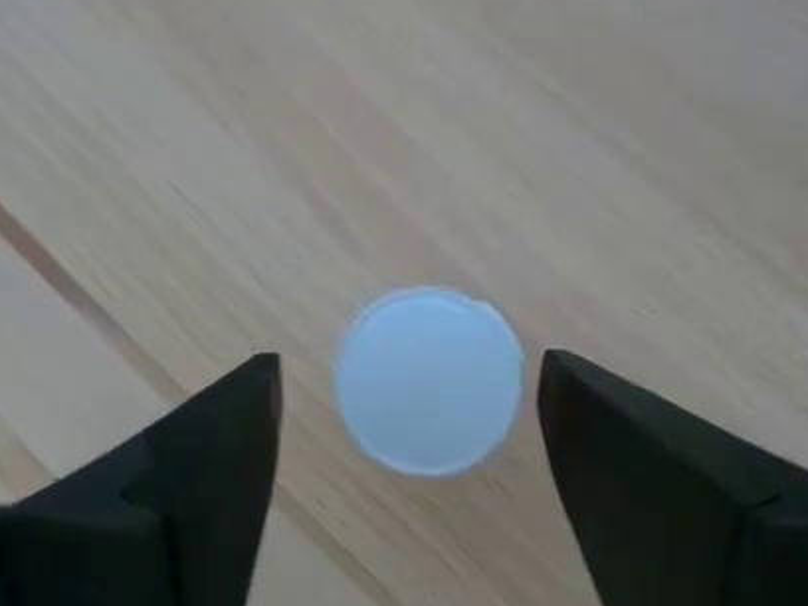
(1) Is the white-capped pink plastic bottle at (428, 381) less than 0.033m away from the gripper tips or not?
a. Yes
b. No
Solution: a. Yes
